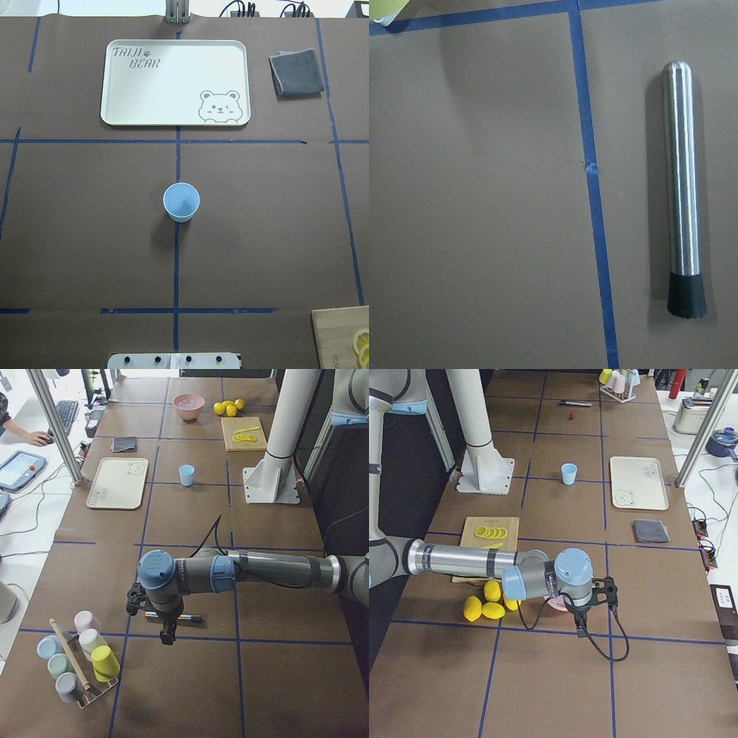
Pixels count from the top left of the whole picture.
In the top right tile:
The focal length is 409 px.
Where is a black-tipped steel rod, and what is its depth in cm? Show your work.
Location: (681, 184)
Endpoints: (681, 61), (686, 318)
Size in pixels = √((686 − 681)² + (318 − 61)²) = 257 px
True size ≈ 20.9 cm
Distance from the camera = focal length × true size / size in pixels = 409 × 20.9 / 257 = 33.3 cm
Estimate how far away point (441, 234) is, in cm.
35.1
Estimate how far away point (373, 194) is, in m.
0.347
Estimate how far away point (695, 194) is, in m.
0.334
